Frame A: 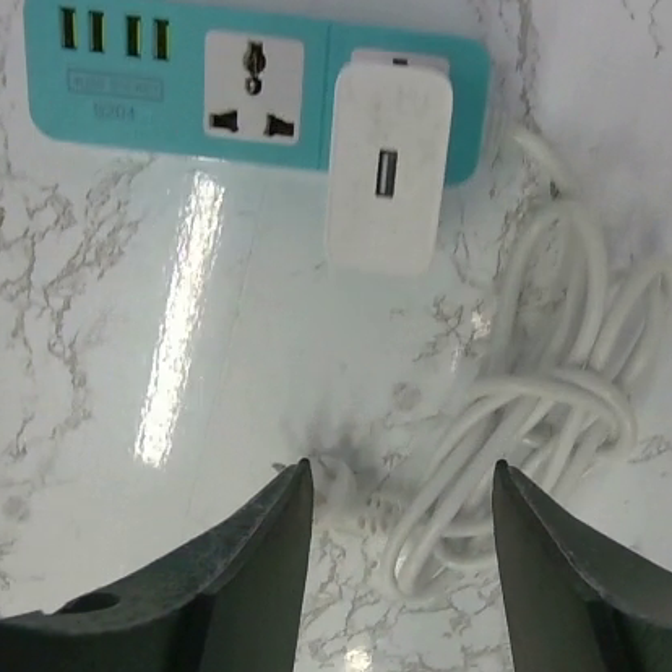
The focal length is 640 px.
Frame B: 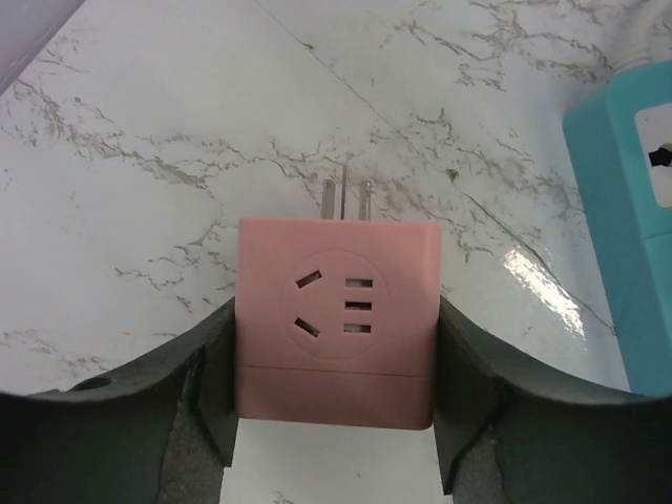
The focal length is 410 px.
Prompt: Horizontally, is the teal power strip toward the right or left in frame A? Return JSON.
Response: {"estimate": "left"}

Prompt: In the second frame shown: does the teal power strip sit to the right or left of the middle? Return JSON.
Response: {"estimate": "right"}

